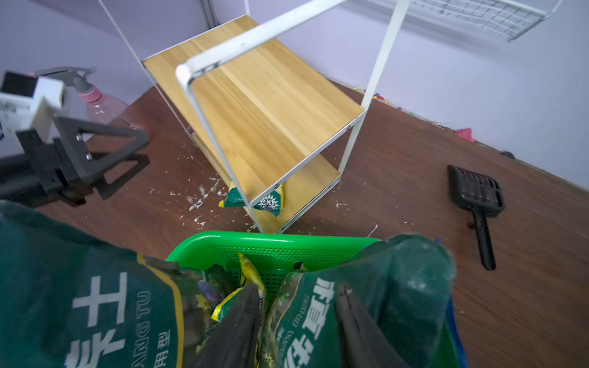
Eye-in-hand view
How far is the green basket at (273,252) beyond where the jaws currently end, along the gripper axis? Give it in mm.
191 millimetres
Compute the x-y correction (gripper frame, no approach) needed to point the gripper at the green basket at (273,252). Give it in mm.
left by 39 millimetres / down by 164 millimetres
